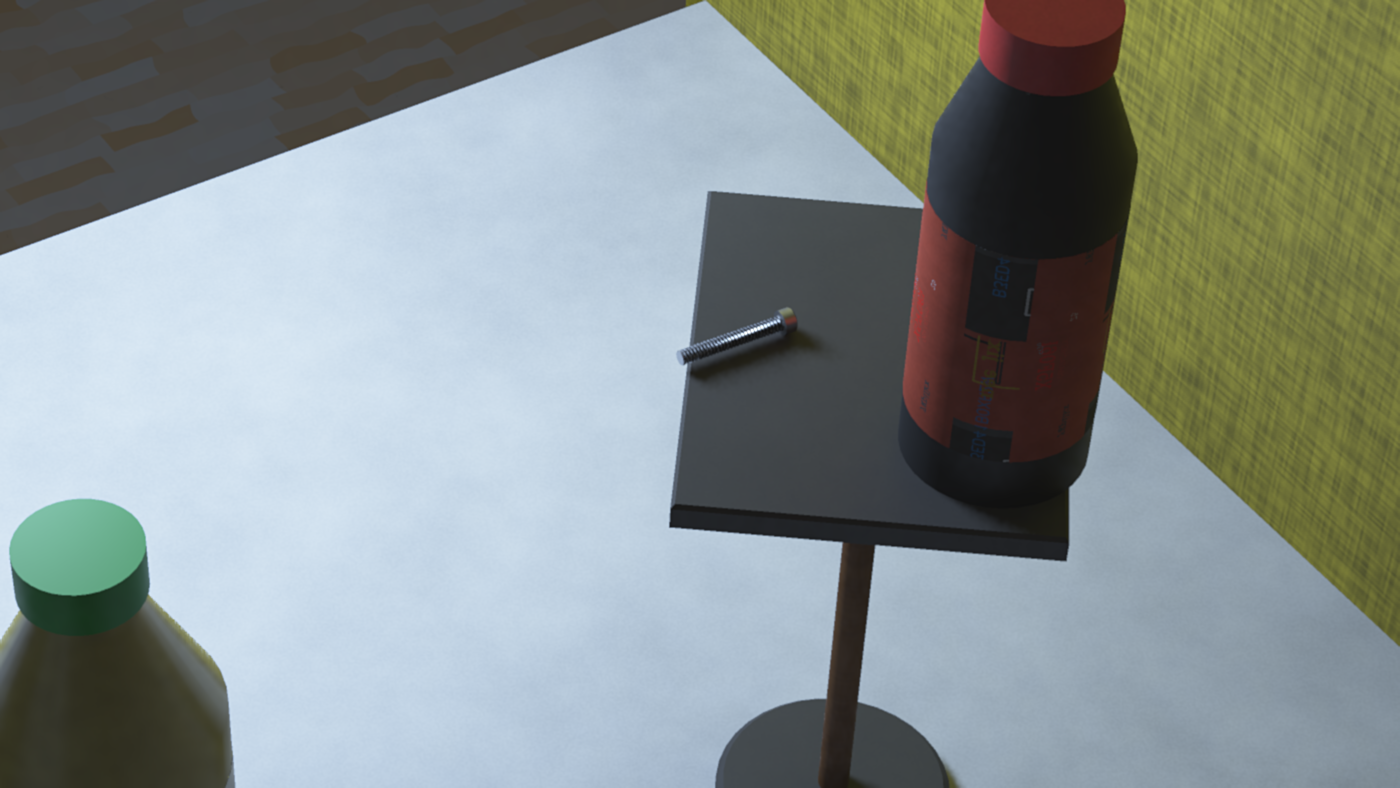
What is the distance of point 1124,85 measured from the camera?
3.311ft

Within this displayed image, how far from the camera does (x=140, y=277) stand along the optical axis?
1.087m

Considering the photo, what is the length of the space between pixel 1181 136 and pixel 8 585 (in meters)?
0.365

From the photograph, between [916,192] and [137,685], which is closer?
[137,685]

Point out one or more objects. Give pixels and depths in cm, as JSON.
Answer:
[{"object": "bolt", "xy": [740, 336], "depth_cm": 82.3}]

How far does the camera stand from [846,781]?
0.931 metres

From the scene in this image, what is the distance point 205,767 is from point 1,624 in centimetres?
21.3

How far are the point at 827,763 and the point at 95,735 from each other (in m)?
0.236

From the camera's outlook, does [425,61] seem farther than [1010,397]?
Yes

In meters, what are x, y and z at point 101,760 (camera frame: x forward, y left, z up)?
(0.764, 0.134, -0.082)

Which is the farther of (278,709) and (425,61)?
(425,61)

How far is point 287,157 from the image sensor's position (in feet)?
3.722

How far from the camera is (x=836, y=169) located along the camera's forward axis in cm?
114.3

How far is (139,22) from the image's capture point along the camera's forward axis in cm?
243.8

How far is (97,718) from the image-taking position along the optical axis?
2.498 feet

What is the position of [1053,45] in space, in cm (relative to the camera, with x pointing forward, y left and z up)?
(70.9, -7.4, 7.2)

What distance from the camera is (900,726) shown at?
37.44 inches

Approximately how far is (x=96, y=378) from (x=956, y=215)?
39.6 centimetres
